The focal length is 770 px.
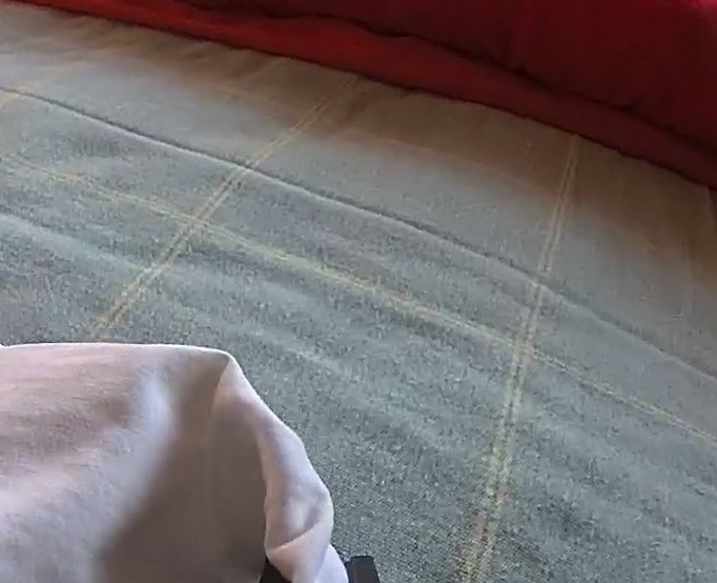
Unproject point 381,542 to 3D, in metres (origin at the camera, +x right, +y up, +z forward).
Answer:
(0.008, -0.080, 0.242)

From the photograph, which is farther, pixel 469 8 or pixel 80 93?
pixel 469 8

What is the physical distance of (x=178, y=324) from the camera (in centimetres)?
30.4

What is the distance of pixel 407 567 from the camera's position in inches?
9.31

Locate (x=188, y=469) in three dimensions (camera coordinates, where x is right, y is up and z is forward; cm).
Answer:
(-3.0, -3.1, 13.4)

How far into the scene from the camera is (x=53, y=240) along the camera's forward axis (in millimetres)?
332

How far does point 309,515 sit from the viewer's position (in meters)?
0.119

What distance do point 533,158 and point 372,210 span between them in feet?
0.475

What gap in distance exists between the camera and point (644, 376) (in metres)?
0.345

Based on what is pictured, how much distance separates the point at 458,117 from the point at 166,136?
7.67 inches

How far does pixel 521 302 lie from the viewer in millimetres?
362

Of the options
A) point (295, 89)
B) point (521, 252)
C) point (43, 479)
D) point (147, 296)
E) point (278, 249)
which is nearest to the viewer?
point (43, 479)

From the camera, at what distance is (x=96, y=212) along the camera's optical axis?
355mm

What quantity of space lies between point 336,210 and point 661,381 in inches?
6.98

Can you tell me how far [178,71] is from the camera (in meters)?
0.494

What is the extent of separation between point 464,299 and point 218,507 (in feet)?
0.769

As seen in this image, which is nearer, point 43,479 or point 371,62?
point 43,479

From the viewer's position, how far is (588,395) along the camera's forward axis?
32.4 cm

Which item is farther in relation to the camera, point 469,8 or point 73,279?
point 469,8

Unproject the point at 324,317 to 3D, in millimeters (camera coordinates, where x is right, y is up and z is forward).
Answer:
(-14, -11, 325)

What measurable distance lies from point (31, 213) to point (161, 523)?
0.854 feet

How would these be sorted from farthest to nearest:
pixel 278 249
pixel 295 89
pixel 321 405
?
1. pixel 295 89
2. pixel 278 249
3. pixel 321 405

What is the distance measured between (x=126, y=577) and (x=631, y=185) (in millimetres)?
448
